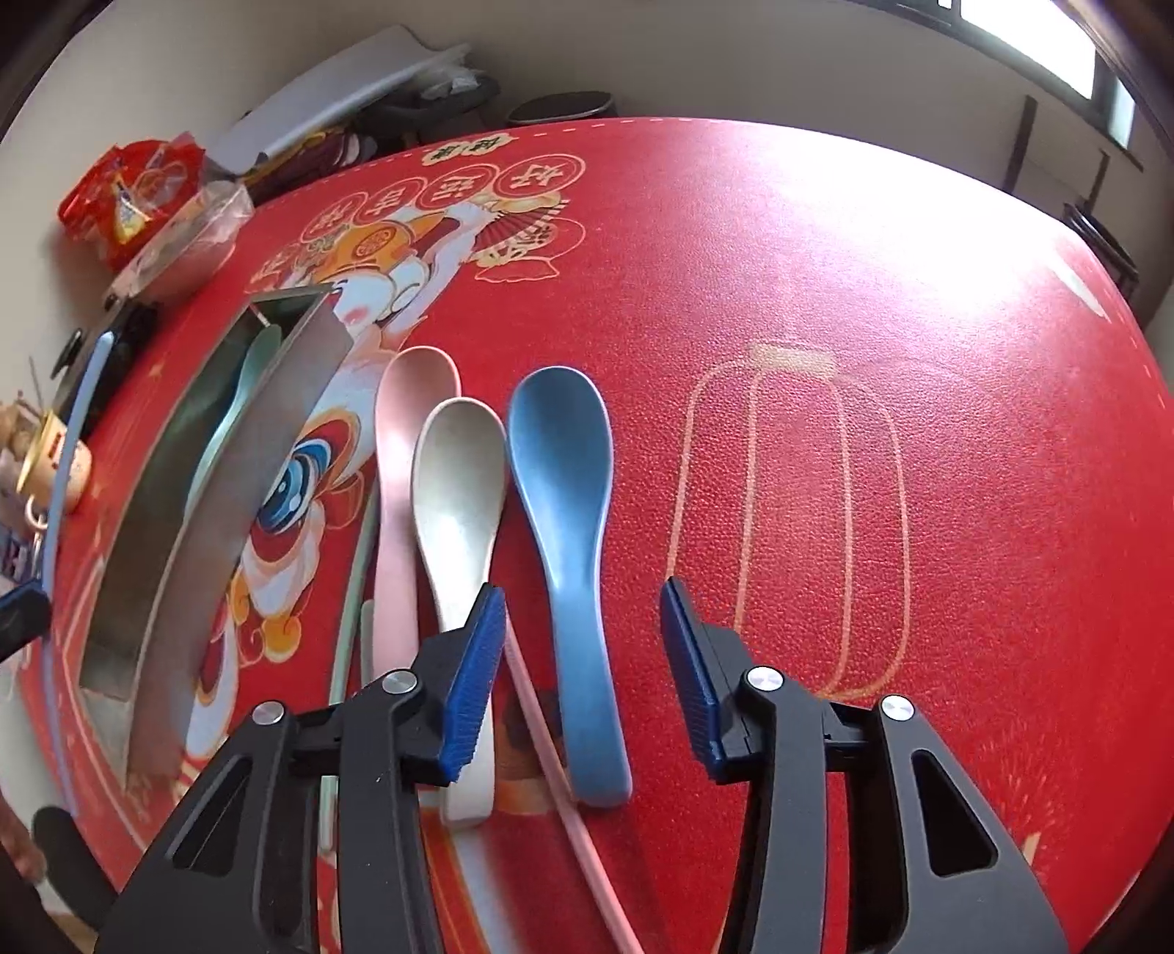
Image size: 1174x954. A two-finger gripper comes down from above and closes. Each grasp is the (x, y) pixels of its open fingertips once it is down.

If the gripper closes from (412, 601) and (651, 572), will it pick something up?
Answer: Yes

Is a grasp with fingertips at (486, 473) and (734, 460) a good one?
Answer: No

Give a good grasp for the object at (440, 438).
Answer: [[408, 586], [643, 575]]

